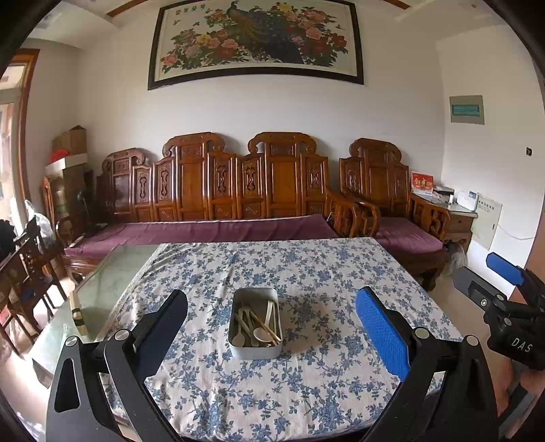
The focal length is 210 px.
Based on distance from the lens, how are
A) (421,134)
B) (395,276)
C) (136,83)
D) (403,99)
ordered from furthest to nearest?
(421,134) → (403,99) → (136,83) → (395,276)

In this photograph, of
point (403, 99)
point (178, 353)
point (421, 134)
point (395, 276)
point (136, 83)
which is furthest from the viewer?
point (421, 134)

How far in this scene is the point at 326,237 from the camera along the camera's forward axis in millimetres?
1245

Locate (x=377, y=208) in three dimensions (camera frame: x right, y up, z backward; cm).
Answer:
(59.7, 12.7, -107.6)

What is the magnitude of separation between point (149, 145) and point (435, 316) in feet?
6.915

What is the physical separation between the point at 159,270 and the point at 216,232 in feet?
2.062

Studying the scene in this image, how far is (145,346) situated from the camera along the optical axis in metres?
0.065

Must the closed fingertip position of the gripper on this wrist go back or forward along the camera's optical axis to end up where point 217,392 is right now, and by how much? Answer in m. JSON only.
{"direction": "forward", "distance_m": 0.202}

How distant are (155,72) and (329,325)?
6.854ft

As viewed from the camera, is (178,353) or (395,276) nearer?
(178,353)

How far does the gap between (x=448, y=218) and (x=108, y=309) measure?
1924mm

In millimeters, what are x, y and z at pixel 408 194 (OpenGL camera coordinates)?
(1233, 333, -1587)

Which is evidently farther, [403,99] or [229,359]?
[403,99]

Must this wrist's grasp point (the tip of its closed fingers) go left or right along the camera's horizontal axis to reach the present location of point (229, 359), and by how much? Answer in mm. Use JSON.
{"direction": "left", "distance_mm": 101}

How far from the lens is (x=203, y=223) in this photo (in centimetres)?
147.5

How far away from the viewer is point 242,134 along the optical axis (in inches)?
58.87

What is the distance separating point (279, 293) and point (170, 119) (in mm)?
1596

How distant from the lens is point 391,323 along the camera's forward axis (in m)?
0.077

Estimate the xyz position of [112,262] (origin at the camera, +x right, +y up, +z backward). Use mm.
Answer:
(-742, -147, -761)

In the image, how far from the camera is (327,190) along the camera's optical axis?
1527 mm

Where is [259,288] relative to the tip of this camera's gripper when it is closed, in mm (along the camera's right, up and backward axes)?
(-37, -133, -463)

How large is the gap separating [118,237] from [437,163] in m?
2.958

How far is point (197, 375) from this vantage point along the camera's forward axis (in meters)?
0.365

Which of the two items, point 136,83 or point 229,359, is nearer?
point 229,359

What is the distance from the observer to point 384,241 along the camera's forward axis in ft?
3.712

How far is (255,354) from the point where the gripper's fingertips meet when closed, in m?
0.368

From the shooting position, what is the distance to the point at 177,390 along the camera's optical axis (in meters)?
0.321
